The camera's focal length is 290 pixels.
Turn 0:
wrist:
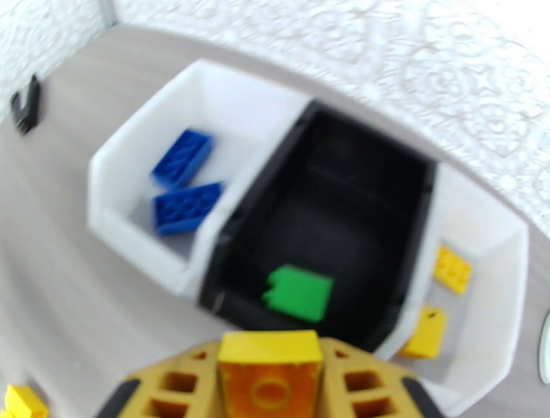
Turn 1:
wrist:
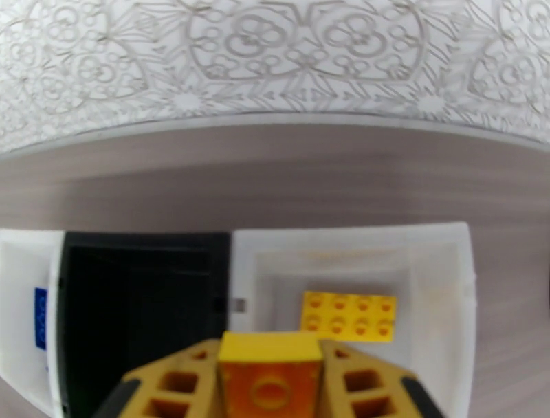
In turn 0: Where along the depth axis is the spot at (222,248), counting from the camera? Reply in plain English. The depth is 16.7 cm.
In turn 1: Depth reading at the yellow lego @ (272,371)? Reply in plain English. It's about 7.0 cm away.
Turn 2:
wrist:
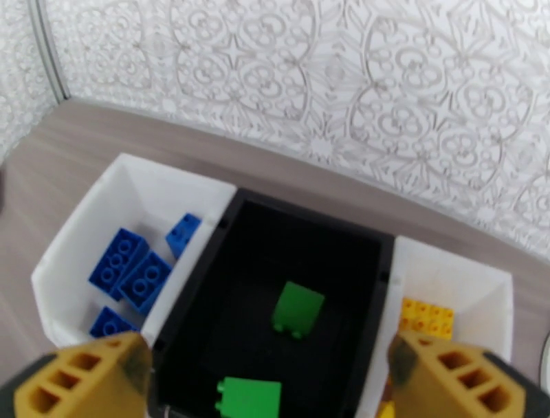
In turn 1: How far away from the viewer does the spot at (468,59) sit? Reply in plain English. Its depth is about 16.7 cm.
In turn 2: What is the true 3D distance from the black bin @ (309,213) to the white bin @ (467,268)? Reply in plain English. About 13.3 cm.
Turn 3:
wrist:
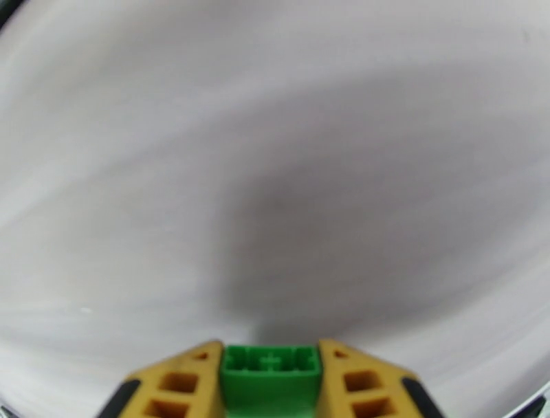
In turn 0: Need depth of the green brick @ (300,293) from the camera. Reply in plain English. Looks like 19.6 cm.
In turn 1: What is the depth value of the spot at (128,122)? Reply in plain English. 30.2 cm, roughly.
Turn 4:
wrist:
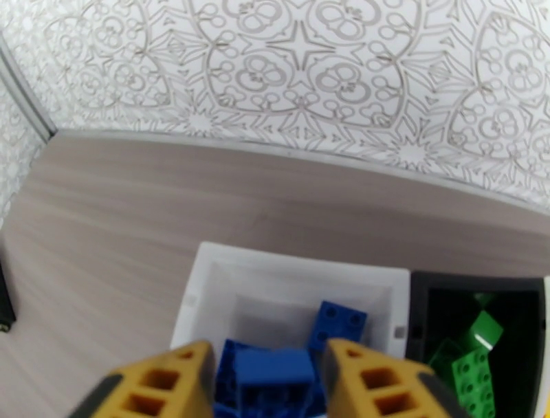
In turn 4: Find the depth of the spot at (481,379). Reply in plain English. Looks like 12.3 cm.
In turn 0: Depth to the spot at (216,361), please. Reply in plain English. Roughly 7.2 cm from the viewpoint.
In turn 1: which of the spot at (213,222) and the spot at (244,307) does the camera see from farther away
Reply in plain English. My answer is the spot at (213,222).
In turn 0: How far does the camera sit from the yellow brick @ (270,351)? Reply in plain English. The camera is 7.5 cm from the yellow brick @ (270,351).
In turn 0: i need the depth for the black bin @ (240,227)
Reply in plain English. About 17.0 cm.
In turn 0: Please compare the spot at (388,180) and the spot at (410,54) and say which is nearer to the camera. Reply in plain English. The spot at (388,180) is closer.
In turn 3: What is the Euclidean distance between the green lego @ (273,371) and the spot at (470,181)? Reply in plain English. About 10.3 cm.
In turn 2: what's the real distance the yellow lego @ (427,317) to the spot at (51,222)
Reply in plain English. Roughly 42.9 cm.
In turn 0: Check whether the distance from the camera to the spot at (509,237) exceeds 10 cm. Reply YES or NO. YES.
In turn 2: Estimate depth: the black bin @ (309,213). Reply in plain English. Close to 19.8 cm.
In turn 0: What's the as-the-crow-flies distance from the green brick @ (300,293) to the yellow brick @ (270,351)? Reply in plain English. About 12.4 cm apart.
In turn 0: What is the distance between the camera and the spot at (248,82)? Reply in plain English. Depth: 23.4 cm.
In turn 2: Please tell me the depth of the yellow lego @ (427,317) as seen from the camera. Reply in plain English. It's roughly 21.3 cm from the lens.
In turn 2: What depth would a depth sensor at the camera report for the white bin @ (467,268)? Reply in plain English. 17.6 cm or so.
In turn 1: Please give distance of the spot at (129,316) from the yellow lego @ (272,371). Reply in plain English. ~17.8 cm
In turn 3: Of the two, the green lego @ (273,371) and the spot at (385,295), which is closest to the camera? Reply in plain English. The green lego @ (273,371) is closest.
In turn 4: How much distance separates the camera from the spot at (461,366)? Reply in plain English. About 13.1 cm from the camera.
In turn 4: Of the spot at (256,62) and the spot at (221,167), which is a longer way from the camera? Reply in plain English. The spot at (221,167).
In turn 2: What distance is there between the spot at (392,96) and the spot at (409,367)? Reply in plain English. 26.5 cm or so.
